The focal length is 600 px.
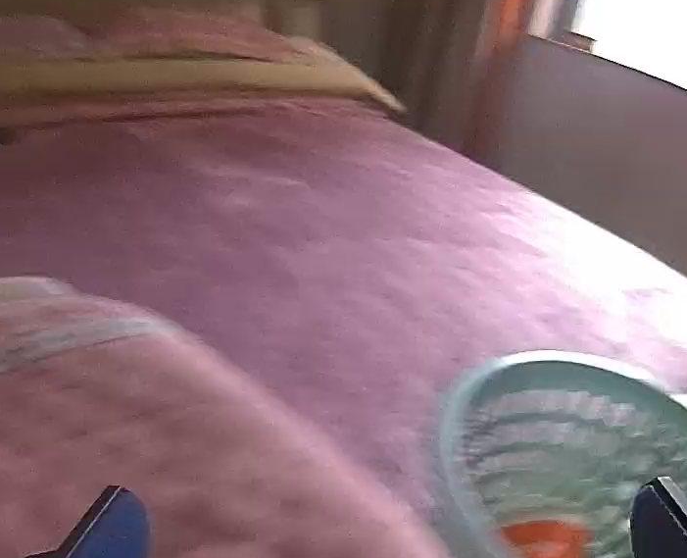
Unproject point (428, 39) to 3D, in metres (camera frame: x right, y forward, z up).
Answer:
(0.339, 2.365, 1.003)

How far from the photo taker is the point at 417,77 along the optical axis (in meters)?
2.460

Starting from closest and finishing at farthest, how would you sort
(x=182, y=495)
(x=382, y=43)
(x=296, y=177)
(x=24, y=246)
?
(x=182, y=495), (x=24, y=246), (x=296, y=177), (x=382, y=43)

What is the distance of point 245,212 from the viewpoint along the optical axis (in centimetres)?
103.2

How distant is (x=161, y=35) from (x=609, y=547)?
1.651 metres

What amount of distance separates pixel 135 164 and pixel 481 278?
72.1cm

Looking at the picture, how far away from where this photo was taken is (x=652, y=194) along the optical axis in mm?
1768

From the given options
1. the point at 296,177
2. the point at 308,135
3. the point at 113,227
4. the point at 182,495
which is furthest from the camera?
the point at 308,135

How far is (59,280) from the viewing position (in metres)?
0.731

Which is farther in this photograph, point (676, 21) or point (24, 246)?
point (676, 21)

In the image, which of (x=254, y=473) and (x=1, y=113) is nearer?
(x=254, y=473)

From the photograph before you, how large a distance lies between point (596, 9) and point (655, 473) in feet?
6.931

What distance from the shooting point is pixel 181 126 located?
148.3 cm

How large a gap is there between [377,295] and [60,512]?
64.9 cm

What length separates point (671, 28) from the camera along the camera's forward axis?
5.816 feet

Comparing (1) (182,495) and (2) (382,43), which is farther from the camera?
(2) (382,43)

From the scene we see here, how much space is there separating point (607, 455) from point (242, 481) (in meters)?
0.341

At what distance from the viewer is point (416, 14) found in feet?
8.002

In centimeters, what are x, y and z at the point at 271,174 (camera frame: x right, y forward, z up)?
(-14.9, 123.5, 21.8)

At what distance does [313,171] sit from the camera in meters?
1.302

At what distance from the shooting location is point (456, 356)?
732mm

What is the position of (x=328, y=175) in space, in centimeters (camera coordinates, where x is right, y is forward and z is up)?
(-3.3, 129.1, 22.4)

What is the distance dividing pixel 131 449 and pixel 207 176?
978mm
